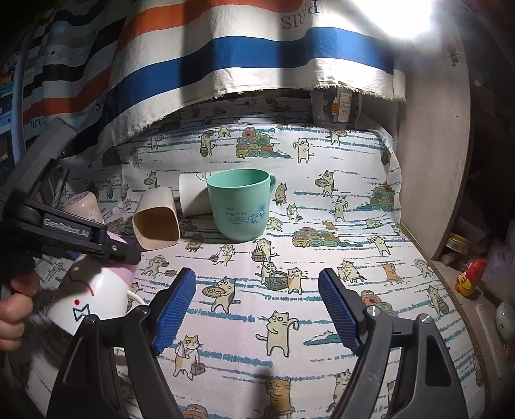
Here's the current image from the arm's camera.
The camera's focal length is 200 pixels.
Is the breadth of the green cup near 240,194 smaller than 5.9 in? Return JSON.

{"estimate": true}

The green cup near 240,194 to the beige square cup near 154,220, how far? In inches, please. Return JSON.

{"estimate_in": 7.1}

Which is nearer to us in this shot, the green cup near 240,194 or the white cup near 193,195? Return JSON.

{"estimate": "green cup"}

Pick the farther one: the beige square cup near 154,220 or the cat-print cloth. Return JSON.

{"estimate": "beige square cup"}

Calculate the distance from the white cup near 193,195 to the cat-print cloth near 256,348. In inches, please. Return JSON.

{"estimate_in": 9.9}

